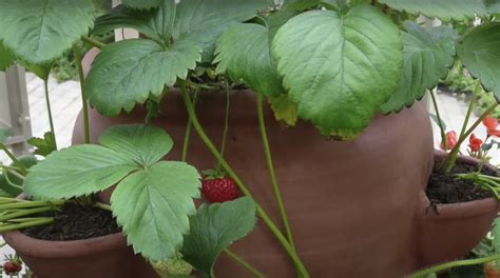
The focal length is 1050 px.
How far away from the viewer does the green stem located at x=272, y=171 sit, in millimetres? 772 mm from the camera.
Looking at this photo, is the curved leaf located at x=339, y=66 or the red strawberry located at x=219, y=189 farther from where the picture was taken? My answer is the red strawberry.
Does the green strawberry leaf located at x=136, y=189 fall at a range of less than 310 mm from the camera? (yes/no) No
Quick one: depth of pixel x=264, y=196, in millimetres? Estimated at 784 mm.
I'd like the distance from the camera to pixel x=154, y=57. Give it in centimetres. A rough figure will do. Pixel x=154, y=57 sits about 71 cm away.
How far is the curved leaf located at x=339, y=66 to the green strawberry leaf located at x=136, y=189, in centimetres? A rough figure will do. ~15 cm
